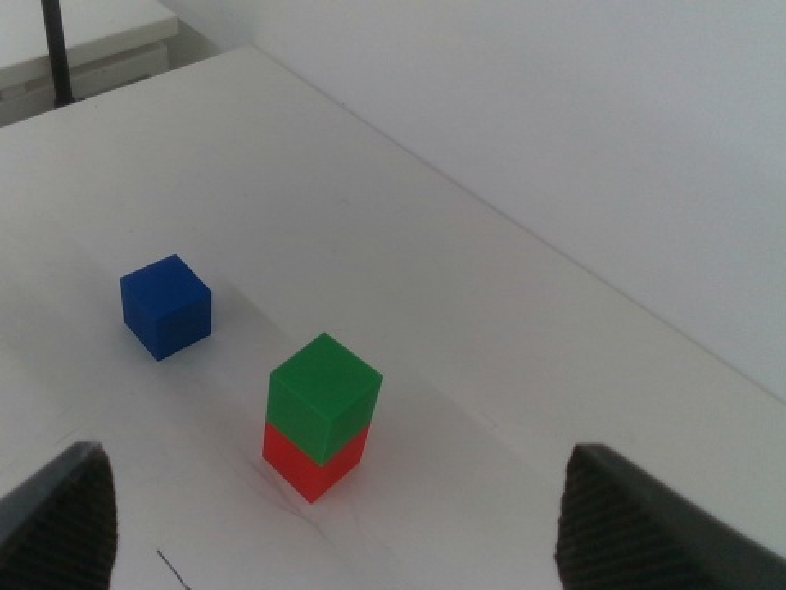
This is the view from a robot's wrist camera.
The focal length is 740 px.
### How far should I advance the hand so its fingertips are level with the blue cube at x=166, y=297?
40.8 cm from the fingertips.

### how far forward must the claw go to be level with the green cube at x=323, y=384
29.0 cm more.

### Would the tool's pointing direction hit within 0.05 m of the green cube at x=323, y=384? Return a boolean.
False

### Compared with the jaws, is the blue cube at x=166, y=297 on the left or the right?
Left, no doubt.

